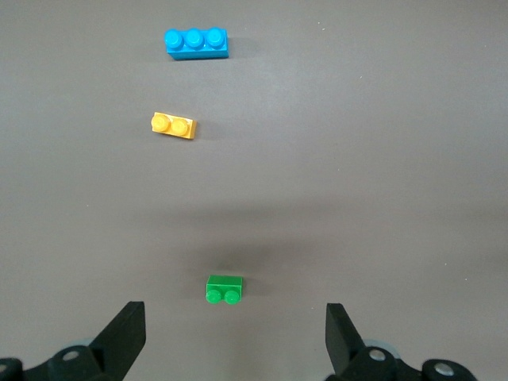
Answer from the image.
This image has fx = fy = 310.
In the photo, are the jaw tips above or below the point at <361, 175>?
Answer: below
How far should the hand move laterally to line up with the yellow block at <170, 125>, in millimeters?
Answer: left 128
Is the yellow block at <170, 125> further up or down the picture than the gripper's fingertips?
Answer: up
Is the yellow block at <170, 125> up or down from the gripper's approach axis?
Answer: up
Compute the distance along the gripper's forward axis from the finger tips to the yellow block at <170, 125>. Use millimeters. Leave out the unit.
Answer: 339
